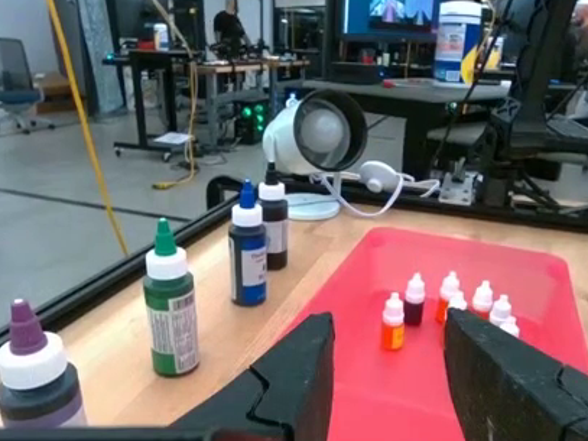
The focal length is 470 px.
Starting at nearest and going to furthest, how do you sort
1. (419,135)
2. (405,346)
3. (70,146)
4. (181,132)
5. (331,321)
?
1. (331,321)
2. (405,346)
3. (419,135)
4. (181,132)
5. (70,146)

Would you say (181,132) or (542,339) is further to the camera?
(181,132)

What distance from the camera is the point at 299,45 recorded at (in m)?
4.021

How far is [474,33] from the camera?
1150mm

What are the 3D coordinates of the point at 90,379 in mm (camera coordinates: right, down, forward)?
(-149, 118, 355)

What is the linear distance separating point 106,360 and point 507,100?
60.0 cm

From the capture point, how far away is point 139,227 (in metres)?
2.706

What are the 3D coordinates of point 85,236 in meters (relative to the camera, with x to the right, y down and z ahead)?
(-1.135, 0.092, 2.695)

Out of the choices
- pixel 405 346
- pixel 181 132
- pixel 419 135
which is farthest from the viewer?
pixel 181 132

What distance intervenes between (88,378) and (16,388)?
0.135 metres

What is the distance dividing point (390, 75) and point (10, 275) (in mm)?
1943

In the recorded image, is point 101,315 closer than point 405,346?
No

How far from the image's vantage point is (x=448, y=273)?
0.448 meters

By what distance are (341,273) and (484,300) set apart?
0.130 metres

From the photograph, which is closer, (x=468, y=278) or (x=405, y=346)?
(x=405, y=346)

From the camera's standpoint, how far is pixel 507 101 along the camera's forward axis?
2.134 ft

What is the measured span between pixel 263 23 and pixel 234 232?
153.24 inches

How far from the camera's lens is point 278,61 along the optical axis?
3.632 metres

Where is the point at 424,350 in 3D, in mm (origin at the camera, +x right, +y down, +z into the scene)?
(110, 110, 381)

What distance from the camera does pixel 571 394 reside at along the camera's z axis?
2.35 inches

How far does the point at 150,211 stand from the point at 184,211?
0.626 ft

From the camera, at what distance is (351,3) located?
3.898 feet

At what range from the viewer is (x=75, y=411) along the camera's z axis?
0.242 meters
